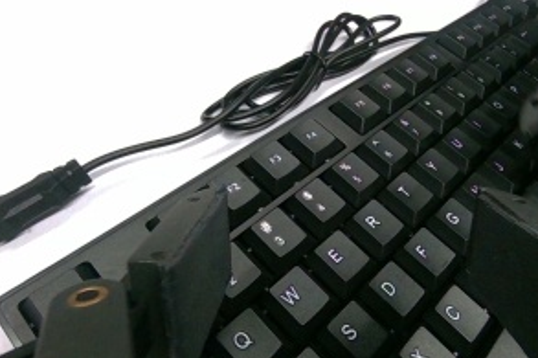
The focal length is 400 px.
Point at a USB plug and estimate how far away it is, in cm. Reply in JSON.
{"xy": [19, 208], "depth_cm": 12.9}
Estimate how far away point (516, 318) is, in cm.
7.7
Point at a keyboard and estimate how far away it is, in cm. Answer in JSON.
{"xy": [355, 327], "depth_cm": 11.2}
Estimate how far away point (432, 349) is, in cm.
11.2
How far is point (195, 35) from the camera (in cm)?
21.2
